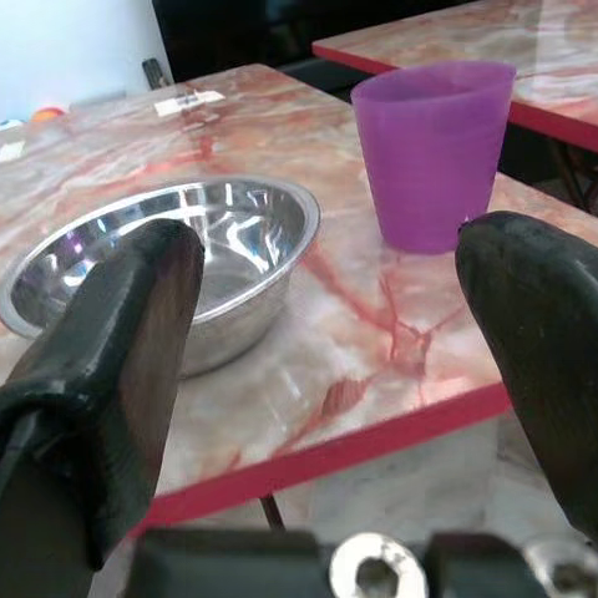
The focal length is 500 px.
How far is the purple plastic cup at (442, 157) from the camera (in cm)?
25.4
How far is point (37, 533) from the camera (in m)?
0.06
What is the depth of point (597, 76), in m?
0.46
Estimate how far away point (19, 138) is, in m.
0.79
